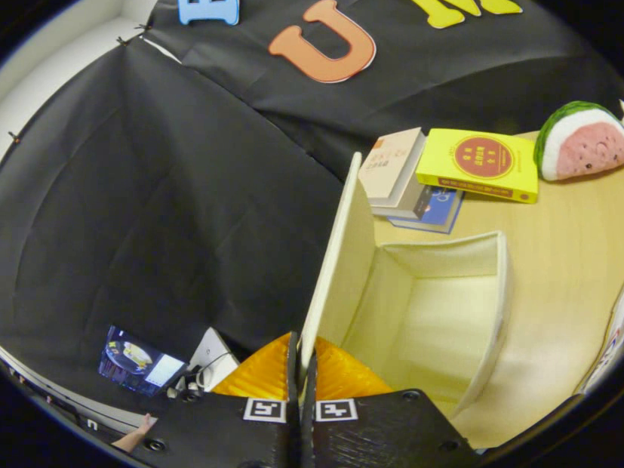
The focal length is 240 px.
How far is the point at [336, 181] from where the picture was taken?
1.038m

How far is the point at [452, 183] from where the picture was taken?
0.446m

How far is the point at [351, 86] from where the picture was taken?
0.622m

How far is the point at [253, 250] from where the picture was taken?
0.945m

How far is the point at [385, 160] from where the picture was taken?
0.618m

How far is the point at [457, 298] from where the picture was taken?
0.359m

